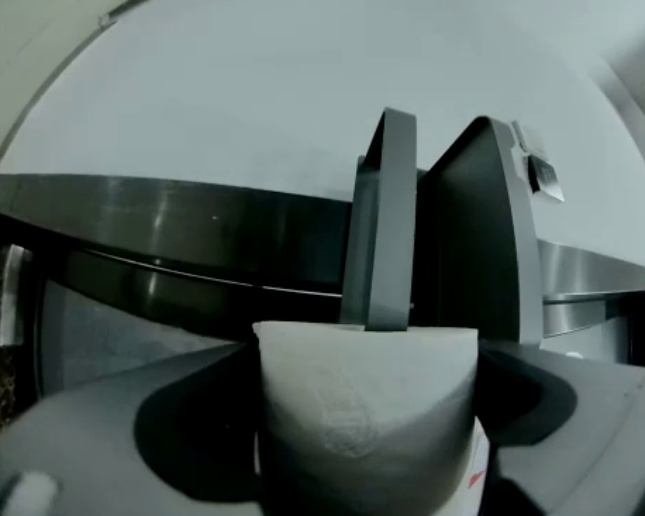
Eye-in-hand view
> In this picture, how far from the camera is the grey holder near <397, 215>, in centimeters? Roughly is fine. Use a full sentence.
The grey holder near <397, 215> sits 9 centimeters from the camera.
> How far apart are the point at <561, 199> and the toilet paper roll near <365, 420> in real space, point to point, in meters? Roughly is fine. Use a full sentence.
As the crow flies, the point at <561, 199> to the toilet paper roll near <365, 420> is 0.51 meters.
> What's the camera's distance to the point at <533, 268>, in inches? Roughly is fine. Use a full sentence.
Measured from the camera, the point at <533, 268> is 3 inches away.
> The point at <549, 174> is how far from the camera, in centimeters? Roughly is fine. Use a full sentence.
The point at <549, 174> has a depth from the camera of 25 centimeters.
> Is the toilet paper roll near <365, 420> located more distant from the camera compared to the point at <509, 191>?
No.
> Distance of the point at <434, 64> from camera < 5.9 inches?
No.
